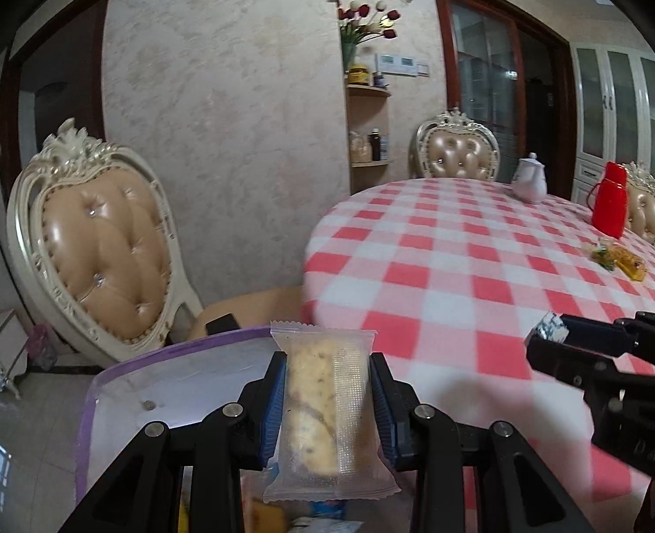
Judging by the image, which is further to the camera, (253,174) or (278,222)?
(278,222)

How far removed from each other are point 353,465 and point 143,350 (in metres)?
0.56

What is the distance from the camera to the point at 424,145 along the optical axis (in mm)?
1291

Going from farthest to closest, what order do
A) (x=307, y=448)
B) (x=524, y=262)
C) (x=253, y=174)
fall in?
(x=253, y=174) > (x=524, y=262) > (x=307, y=448)

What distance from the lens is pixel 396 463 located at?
60 millimetres

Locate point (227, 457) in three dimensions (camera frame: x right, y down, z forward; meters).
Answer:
(-0.026, 0.048, 0.053)

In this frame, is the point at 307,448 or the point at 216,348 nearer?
the point at 307,448

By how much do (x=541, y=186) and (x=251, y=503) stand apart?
37.76 inches

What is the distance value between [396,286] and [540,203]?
788 mm

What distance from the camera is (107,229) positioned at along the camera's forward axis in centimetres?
38.0

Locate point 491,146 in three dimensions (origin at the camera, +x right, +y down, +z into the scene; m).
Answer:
(0.932, -0.711, 1.236)

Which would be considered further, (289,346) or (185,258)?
(185,258)

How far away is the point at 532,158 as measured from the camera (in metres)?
0.62

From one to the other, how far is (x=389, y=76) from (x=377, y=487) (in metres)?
1.58

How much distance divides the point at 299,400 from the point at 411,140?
1.53 meters

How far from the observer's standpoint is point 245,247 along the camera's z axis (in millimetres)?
1104

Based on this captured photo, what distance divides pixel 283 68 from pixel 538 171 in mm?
931

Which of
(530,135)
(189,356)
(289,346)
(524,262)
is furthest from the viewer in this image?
(530,135)

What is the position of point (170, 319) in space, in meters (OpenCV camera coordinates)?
(-0.413, 0.131, 0.614)

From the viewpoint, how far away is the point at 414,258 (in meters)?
0.36

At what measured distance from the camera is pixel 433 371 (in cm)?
18.7

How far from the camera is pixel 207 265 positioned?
3.640 feet

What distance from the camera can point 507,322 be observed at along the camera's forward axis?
0.23 meters
